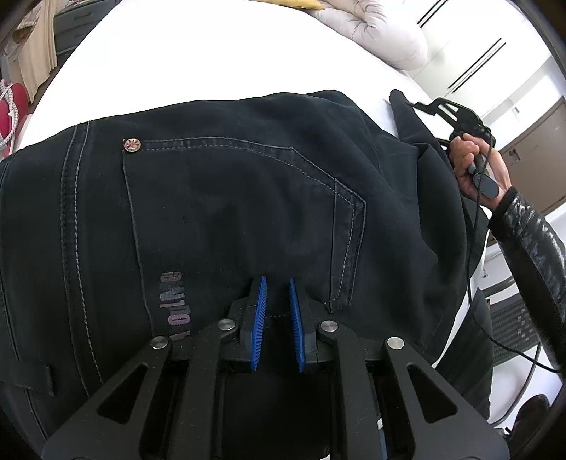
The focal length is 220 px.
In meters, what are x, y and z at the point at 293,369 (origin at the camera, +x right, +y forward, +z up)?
(0.011, 0.119, -0.085)

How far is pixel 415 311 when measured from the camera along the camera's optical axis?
0.16m

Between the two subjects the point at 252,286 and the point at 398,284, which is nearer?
the point at 252,286

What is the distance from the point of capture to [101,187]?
3.79 inches

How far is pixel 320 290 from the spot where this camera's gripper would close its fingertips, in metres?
0.04

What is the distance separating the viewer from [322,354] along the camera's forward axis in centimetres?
6.9

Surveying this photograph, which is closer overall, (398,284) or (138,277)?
(138,277)

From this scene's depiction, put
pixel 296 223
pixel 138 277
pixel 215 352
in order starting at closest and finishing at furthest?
pixel 215 352, pixel 138 277, pixel 296 223

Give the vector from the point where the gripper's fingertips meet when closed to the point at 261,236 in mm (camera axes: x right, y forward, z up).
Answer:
(-8, 9, 33)

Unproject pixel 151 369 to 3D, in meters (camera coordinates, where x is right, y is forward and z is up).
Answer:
(-0.041, 0.054, -0.045)

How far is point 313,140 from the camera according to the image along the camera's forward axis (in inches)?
6.95

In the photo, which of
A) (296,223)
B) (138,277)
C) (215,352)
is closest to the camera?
(215,352)

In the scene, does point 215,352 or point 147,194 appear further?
point 147,194

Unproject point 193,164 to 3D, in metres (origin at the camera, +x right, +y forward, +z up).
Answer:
(-0.054, 0.132, 0.045)

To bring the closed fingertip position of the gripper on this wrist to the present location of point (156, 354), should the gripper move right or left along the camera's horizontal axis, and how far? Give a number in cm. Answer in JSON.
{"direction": "left", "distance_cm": 4.2}

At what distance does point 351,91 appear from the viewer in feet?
1.17

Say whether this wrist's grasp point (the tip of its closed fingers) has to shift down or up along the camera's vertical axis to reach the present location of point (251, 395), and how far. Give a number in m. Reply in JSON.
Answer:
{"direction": "down", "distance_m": 0.061}

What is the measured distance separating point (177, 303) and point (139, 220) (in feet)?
0.17

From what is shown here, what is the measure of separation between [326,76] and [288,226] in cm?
37.7

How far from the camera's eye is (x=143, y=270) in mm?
103

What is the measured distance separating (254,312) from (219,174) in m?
0.09

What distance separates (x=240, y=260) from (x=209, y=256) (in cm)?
1.9

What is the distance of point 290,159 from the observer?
16.2 cm

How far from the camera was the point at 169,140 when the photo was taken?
0.426 ft

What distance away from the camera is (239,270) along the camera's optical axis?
0.13 m

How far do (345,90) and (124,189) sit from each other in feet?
1.35

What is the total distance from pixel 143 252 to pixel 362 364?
114 millimetres
